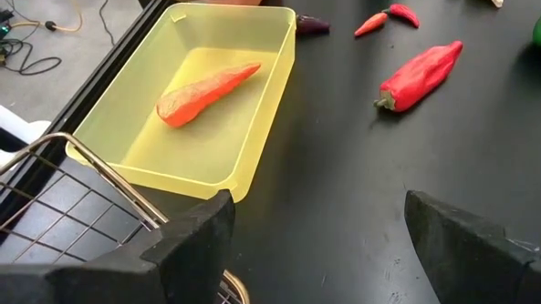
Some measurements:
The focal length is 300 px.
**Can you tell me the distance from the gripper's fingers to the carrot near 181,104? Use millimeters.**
298

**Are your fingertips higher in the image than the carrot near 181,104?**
no

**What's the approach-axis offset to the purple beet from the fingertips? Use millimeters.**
375

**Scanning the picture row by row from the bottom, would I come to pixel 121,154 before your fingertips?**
no

